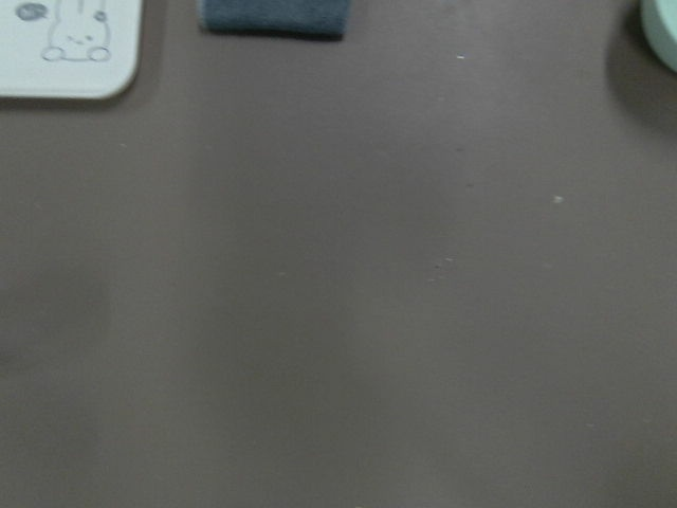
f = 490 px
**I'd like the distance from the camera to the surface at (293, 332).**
39.0 centimetres

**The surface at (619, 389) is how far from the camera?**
36.9 centimetres

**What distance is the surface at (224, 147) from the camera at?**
40.2 centimetres

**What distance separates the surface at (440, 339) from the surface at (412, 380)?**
3.9 centimetres

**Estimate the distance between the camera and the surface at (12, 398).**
40.6 centimetres

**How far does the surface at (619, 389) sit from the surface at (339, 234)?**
24.4 centimetres

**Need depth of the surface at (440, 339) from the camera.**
38.1 centimetres

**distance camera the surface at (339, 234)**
39.1 centimetres

